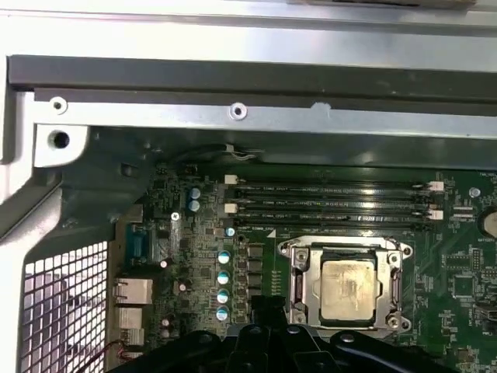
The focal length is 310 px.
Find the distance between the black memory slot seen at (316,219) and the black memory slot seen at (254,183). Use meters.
0.054 meters
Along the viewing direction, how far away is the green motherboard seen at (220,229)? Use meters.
0.229 meters
